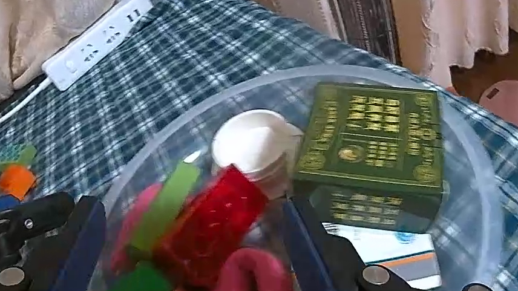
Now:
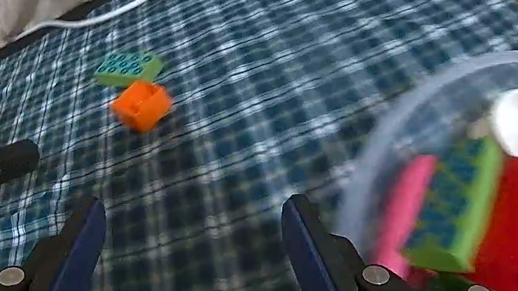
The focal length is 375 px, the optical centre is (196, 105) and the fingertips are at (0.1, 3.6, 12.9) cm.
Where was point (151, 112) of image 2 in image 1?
[20, 187]
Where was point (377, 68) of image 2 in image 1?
[164, 122]
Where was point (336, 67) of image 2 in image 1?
[136, 128]
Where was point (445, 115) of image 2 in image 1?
[188, 154]
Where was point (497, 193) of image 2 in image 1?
[186, 204]
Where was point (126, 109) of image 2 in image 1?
[4, 188]
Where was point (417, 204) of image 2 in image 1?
[133, 226]
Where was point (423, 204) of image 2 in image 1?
[139, 225]
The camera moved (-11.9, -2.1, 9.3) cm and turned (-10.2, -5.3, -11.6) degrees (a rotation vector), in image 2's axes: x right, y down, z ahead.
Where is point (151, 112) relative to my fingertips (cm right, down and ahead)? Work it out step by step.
In image 1: (20, 187)
Lens distortion: too large to triangulate
Depth by eye ≈ 27.1 cm
Right of the camera = (x − centre x) × depth / focal length = (151 − 196) × 27.1 / 375 = -3.3 cm
Down from the camera = (y − centre y) × depth / focal length = (112 − 105) × 27.1 / 375 = 0.5 cm
From the fingertips = (right, down, depth) − fingertips = (-3.3, 0.5, 27.1) − (0.1, 3.6, 12.9) = (-3.4, -3.1, 14.2) cm
Between the fingers? no
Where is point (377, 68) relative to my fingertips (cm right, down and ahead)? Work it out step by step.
In image 1: (164, 122)
Lens distortion: too large to triangulate
Depth by eye ≈ 23.6 cm
Right of the camera ≈ 12.5 cm
Down from the camera ≈ -2.6 cm
From the fingertips = (right, down, depth) − fingertips = (12.5, -2.6, 23.6) − (0.1, 3.6, 12.9) = (12.4, -6.2, 10.7) cm
Between the fingers? no
